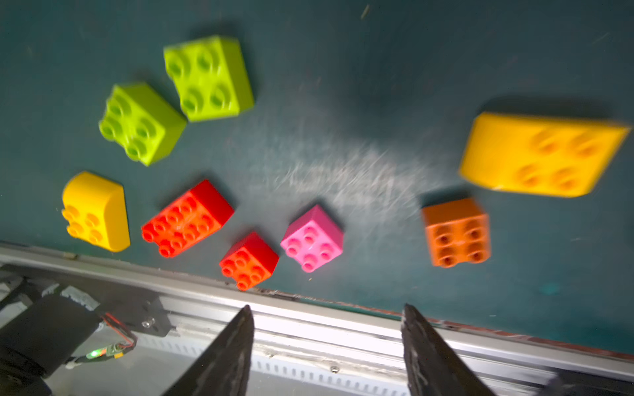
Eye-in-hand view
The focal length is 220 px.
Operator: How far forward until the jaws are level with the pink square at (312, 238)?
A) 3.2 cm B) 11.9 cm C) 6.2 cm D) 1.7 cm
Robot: C) 6.2 cm
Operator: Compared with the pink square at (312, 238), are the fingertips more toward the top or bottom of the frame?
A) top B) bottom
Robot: B) bottom
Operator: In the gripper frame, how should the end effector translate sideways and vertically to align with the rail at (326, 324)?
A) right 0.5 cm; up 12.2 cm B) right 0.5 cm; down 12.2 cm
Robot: B) right 0.5 cm; down 12.2 cm
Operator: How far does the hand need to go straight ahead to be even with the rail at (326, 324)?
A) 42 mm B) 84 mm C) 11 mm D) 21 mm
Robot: B) 84 mm
